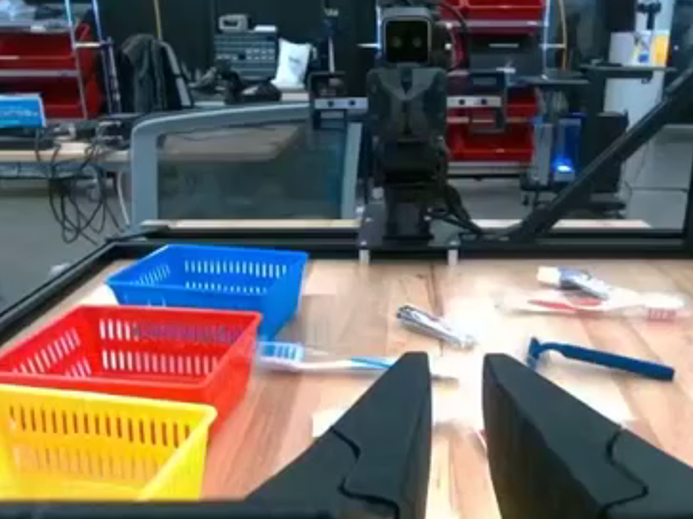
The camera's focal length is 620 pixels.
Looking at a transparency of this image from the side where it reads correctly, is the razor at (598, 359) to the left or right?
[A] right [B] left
A
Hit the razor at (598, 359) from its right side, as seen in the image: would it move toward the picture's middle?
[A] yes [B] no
A
